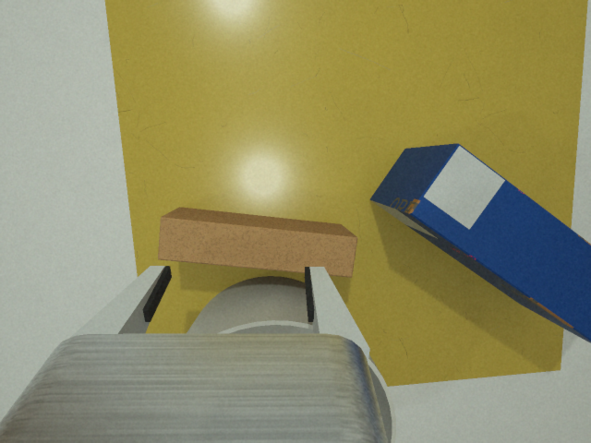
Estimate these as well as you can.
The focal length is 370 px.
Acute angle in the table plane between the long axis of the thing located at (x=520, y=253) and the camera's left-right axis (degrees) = 34
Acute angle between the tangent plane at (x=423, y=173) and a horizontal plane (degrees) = 90
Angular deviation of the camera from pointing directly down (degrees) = 10
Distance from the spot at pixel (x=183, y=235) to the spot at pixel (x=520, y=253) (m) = 0.164
